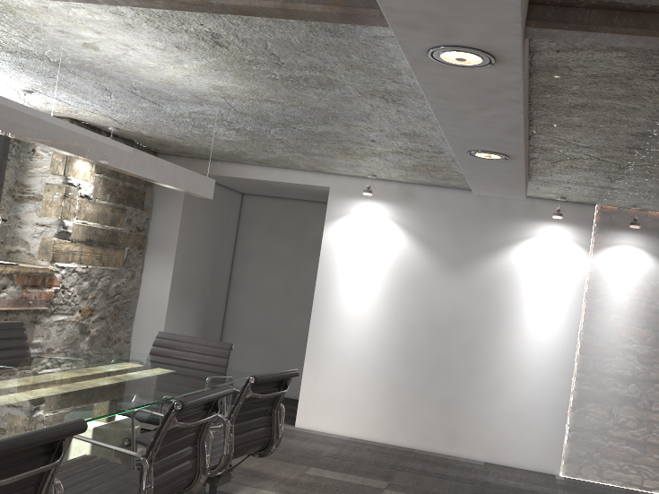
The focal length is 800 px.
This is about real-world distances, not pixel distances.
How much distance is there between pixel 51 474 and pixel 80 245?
4.17 meters

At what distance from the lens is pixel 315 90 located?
3.74m

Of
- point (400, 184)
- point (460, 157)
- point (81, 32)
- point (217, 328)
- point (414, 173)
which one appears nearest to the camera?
point (81, 32)

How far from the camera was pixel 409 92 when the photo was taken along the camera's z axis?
3513mm

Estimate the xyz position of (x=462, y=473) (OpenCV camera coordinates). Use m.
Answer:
(0.97, 1.66, 5.75)

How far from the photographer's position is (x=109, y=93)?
183 inches

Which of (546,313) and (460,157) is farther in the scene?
(546,313)

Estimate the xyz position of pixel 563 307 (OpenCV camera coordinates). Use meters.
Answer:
(1.85, 0.48, 6.19)

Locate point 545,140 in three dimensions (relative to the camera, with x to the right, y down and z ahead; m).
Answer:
(1.12, -0.55, 4.06)

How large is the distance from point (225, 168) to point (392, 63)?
13.3 feet

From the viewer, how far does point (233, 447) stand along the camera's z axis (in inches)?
133

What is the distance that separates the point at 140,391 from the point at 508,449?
3.74 meters

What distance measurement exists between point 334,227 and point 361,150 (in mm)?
1507

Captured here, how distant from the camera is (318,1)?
237cm

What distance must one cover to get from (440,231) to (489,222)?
16.0 inches

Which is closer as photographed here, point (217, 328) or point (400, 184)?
point (400, 184)

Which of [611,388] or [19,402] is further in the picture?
[611,388]

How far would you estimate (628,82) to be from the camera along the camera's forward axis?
9.30ft

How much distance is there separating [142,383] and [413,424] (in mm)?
3326

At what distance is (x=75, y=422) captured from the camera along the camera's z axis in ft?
6.86

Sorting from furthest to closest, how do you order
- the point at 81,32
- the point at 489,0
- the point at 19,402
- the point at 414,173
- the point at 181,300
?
the point at 181,300, the point at 414,173, the point at 81,32, the point at 19,402, the point at 489,0

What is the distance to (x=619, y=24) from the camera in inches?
84.9

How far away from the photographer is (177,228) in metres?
7.04
